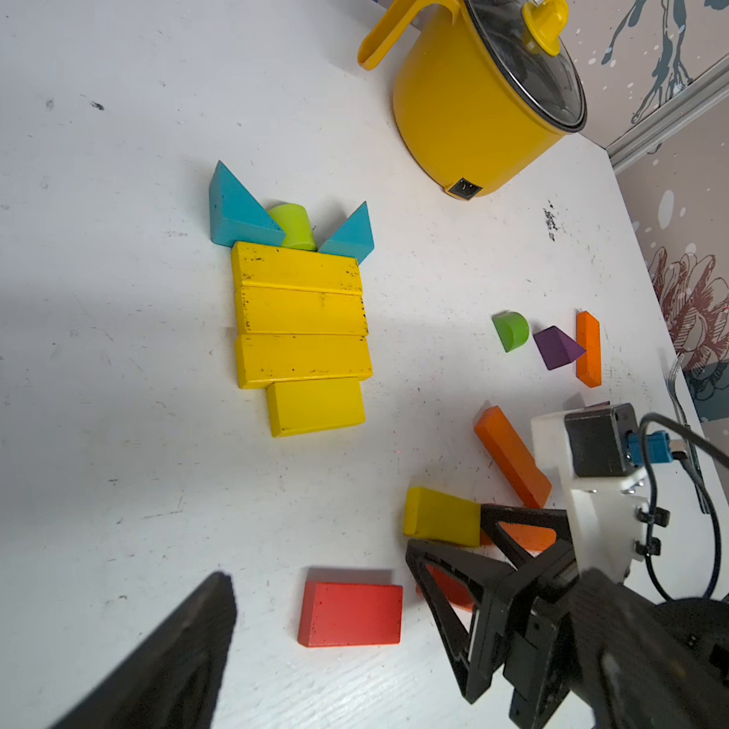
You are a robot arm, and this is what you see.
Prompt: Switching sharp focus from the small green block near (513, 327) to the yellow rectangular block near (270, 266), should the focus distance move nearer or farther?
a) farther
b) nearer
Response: b)

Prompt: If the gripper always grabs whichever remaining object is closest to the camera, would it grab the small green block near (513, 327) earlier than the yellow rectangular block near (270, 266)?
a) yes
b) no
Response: b)

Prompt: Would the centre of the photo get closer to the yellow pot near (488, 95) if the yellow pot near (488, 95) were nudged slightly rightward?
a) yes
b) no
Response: b)

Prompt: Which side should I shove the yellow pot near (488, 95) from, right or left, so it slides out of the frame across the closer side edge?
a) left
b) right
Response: a)

